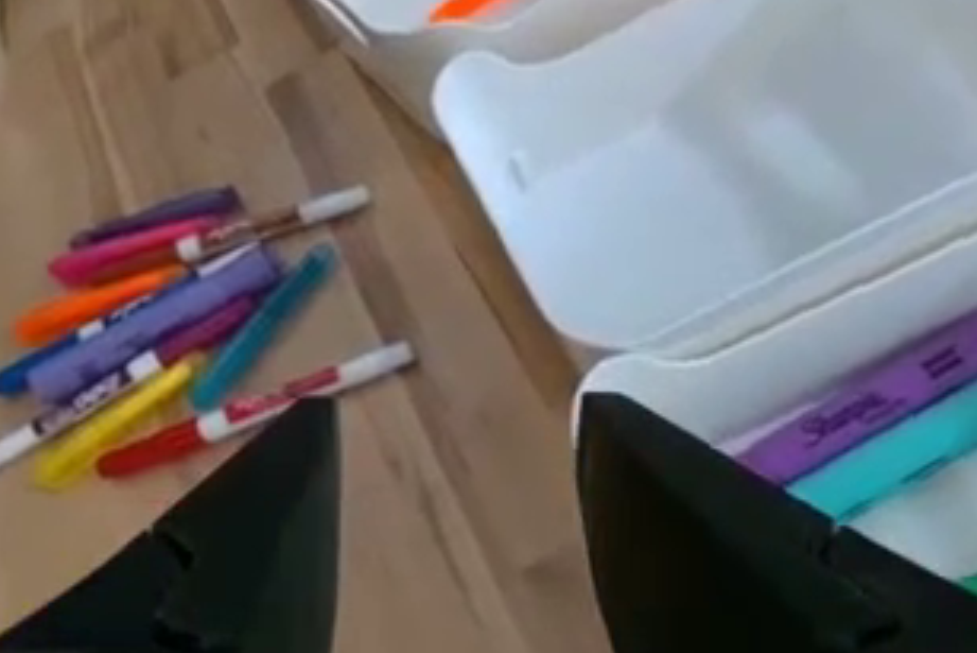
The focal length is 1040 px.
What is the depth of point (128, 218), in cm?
49.1
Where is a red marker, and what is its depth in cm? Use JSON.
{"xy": [173, 444], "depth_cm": 41.3}
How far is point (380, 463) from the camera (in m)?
0.387
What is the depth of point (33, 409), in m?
0.454
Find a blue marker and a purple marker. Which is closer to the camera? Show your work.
Blue marker: at (284, 301), depth ≈ 43.5 cm
Purple marker: at (937, 364), depth ≈ 31.8 cm
Depths: 31.8 < 43.5
Closer: purple marker
